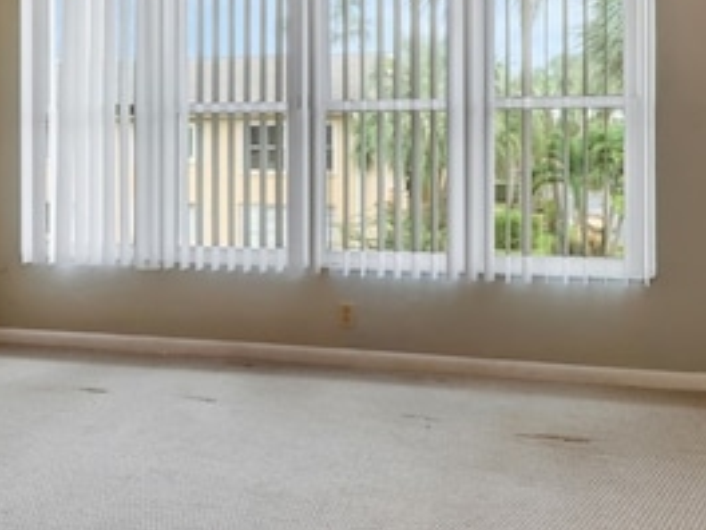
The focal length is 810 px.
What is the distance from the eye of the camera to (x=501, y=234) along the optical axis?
12.8 ft

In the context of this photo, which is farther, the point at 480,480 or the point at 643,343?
the point at 643,343

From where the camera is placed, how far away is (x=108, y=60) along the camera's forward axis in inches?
161

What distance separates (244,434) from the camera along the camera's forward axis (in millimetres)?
3052

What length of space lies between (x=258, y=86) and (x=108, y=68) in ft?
2.72

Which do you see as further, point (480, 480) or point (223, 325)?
point (223, 325)

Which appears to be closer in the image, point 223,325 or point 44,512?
point 44,512

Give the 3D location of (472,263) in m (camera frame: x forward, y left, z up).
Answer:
(3.93, -0.55, 0.02)

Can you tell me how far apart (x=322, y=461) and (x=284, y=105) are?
1.91 meters

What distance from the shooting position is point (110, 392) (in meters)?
3.54

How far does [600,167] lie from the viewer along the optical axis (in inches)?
149

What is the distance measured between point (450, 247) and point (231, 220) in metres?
1.12

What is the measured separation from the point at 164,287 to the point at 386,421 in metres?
1.58

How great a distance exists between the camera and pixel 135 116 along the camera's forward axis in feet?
13.5

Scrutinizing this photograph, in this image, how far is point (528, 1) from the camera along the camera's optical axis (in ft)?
12.3

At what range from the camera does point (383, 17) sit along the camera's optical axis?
3.88 metres

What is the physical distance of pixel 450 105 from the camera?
3838 mm

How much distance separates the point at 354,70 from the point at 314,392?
1556 mm

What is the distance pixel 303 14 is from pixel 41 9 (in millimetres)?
1461

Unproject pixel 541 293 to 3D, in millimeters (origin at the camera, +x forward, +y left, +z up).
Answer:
(3940, -868, -117)

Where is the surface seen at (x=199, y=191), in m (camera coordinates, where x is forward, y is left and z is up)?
(4.16, 0.81, 0.39)
